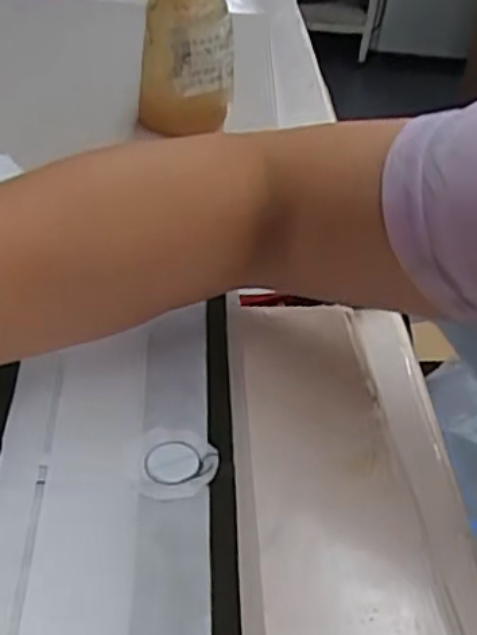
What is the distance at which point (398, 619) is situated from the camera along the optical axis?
270 mm

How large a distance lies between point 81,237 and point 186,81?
28.7 centimetres

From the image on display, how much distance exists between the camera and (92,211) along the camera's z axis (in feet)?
0.91

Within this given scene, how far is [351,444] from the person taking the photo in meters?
0.33

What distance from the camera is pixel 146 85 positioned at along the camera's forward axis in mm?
554

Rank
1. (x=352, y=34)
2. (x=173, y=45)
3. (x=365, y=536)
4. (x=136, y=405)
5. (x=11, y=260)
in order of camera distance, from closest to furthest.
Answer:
(x=11, y=260), (x=365, y=536), (x=136, y=405), (x=173, y=45), (x=352, y=34)

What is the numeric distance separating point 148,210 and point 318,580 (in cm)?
14.8

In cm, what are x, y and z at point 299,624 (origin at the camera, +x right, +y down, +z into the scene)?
(2.1, 10.5, 26.7)

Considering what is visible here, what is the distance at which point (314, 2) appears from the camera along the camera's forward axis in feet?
7.82

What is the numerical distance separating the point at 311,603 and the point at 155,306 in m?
0.13

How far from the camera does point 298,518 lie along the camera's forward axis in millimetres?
300

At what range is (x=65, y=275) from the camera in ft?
0.92

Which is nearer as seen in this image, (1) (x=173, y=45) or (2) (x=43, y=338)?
(2) (x=43, y=338)

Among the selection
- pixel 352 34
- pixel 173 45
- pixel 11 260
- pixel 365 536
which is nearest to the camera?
pixel 11 260

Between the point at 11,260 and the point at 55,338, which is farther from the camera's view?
the point at 55,338

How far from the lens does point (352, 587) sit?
27.8cm

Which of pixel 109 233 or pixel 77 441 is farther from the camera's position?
pixel 77 441

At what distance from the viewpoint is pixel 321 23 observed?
7.790 ft

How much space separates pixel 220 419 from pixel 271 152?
0.11 metres

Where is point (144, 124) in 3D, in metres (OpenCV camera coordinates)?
(-0.070, -0.144, 0.575)

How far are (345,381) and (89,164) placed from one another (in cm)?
15.3

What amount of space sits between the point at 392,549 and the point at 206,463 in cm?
7.7

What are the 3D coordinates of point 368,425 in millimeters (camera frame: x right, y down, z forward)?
(56, 47, 339)
